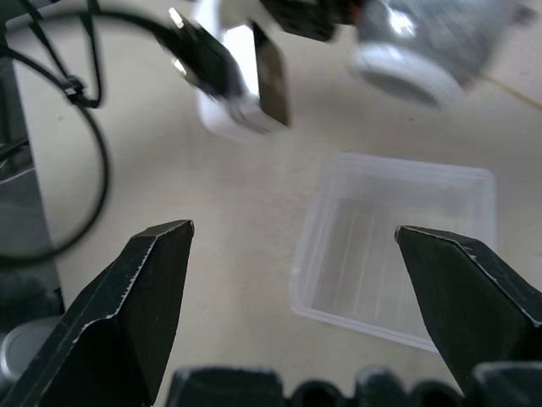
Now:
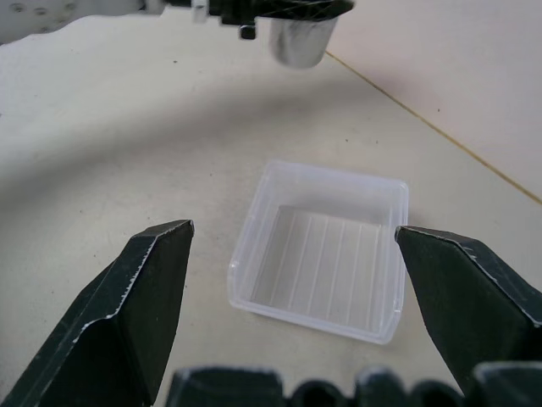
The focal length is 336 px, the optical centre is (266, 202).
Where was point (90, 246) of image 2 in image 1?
hidden
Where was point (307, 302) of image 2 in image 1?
[375, 309]
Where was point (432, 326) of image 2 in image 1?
on the gripper
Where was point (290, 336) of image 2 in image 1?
[357, 346]
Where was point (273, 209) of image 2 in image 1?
[332, 205]
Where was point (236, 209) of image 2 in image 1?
[293, 206]
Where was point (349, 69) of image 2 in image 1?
hidden
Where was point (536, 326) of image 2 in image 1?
on the gripper
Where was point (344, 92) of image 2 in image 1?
hidden
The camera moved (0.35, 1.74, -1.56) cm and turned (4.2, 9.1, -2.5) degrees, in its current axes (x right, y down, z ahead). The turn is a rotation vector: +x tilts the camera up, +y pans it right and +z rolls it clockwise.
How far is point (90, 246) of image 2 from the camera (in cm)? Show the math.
Match in image 1: hidden, so can't triangulate
Depth ≈ 26.2 cm
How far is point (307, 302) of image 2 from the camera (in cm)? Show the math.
Match in image 1: (375, 309)
Lens distortion: small
Without the rotation = (375, 309) rotated by (-4.2, -9.1, 2.5) degrees = (315, 336)
Parallax in y = 336 - 302 = 34 px
Pixels from centre = 336 - 202 = 134 px
Depth = (focal length * move down - pixels from centre * move ahead) / parallax = (336 * 1.74 - 134 * (-1.56)) / 34 = (584.64 - (-209.04)) / 34 = 793.68 / 34 = 23.3 cm
